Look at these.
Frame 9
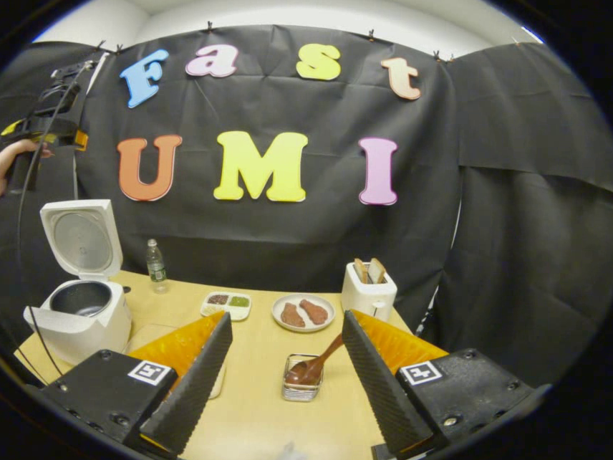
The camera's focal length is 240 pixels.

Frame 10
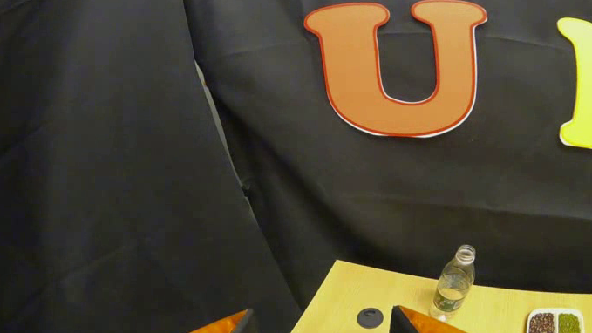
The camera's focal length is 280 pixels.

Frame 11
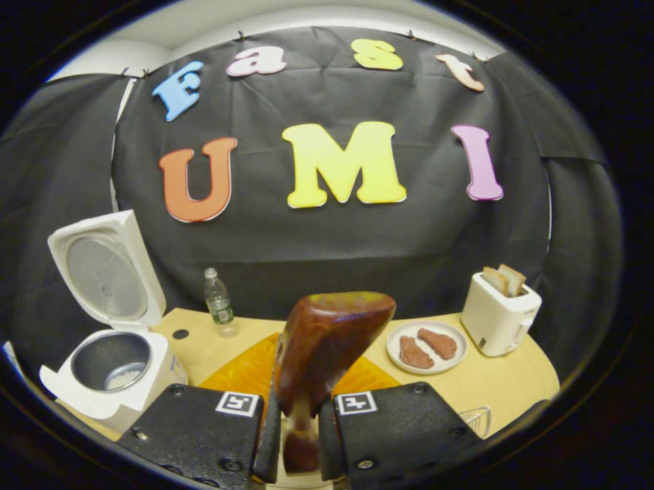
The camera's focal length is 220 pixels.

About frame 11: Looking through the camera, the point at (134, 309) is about 26 cm away.
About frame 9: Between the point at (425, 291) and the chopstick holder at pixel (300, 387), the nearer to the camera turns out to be the chopstick holder at pixel (300, 387).
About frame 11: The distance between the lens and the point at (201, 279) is 66 cm.
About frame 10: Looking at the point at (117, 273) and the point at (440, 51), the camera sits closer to the point at (440, 51).
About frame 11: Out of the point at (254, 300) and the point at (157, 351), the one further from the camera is the point at (254, 300).
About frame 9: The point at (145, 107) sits 69 cm from the camera.
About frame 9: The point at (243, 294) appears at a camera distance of 77 cm.
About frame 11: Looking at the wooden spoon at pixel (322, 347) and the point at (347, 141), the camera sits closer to the wooden spoon at pixel (322, 347).
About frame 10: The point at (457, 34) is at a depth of 35 cm.
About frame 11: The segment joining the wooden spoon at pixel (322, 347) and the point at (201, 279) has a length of 75 cm.
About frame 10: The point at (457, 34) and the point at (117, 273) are 82 cm apart.
